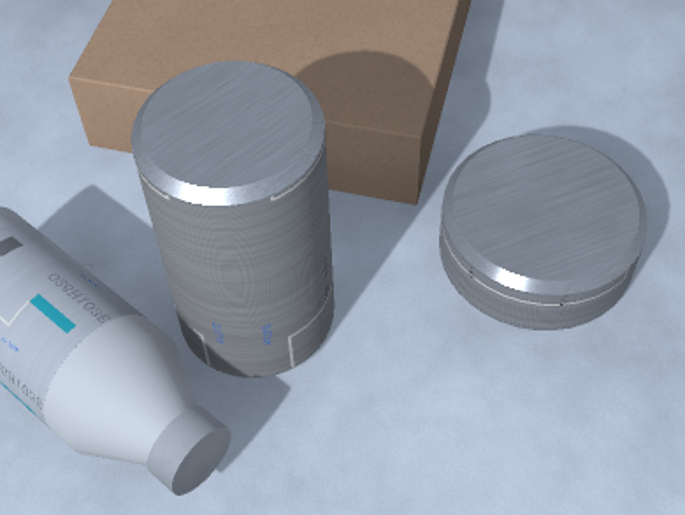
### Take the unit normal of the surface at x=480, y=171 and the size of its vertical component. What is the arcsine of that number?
90°

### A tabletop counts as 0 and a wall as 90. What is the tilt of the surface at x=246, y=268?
90°

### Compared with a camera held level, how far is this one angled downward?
55°

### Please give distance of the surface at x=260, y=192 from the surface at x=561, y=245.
0.146 meters

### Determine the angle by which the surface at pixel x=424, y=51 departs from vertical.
90°

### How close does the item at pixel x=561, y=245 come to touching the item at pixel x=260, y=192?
0.050 meters

